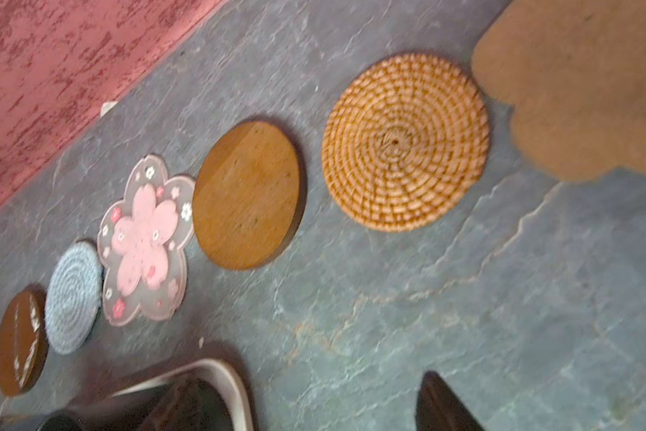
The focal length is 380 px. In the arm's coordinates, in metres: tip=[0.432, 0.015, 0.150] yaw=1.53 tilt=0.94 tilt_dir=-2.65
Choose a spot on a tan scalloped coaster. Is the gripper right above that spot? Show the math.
Tan scalloped coaster: at (636, 55)
Spot straight below the gripper: (449, 357)
Offset right in the picture ≈ 0.102 m
Offset up in the picture ≈ 0.132 m
Picture right, in the arm's axes = (cos(yaw), sin(yaw)) = (cos(1.53), sin(1.53)) = (0.041, 0.999)
Picture up, in the arm's axes = (-sin(yaw), cos(yaw)) = (-0.999, 0.041)
Move = offset right · picture right + offset up · picture up = 0.102 · (0.041, 0.999) + 0.132 · (-0.999, 0.041) = (-0.128, 0.107) m
Target = tip + move = (0.432, 0.015) + (-0.128, 0.107) = (0.304, 0.122) m
Length of the move = √((-0.128)² + 0.107²) = 0.167 m
Lined up (within 0.02 m)? 0.167 ≥ 0.02, so no
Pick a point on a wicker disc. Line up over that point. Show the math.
Wicker disc: at (405, 147)
Spot straight below the gripper: (449, 357)
Offset right in the picture ≈ -0.013 m
Offset up in the picture ≈ 0.113 m
Picture right, in the arm's axes = (cos(yaw), sin(yaw)) = (cos(1.53), sin(1.53)) = (0.041, 0.999)
Picture up, in the arm's axes = (-sin(yaw), cos(yaw)) = (-0.999, 0.041)
Move = offset right · picture right + offset up · picture up = -0.013 · (0.041, 0.999) + 0.113 · (-0.999, 0.041) = (-0.113, -0.008) m
Target = tip + move = (0.432, 0.015) + (-0.113, -0.008) = (0.319, 0.007) m
Length of the move = √((-0.113)² + (-0.008)²) = 0.113 m
Already lined up (within 0.02 m)? 0.113 ≥ 0.02, so no
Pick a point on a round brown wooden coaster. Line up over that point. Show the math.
Round brown wooden coaster: at (248, 187)
Spot straight below the gripper: (449, 357)
Offset right in the picture ≈ -0.134 m
Offset up in the picture ≈ 0.107 m
Picture right, in the arm's axes = (cos(yaw), sin(yaw)) = (cos(1.53), sin(1.53)) = (0.041, 0.999)
Picture up, in the arm's axes = (-sin(yaw), cos(yaw)) = (-0.999, 0.041)
Move = offset right · picture right + offset up · picture up = -0.134 · (0.041, 0.999) + 0.107 · (-0.999, 0.041) = (-0.112, -0.129) m
Target = tip + move = (0.432, 0.015) + (-0.112, -0.129) = (0.320, -0.114) m
Length of the move = √((-0.112)² + (-0.129)²) = 0.171 m
Already lined up (within 0.02 m)? 0.171 ≥ 0.02, so no
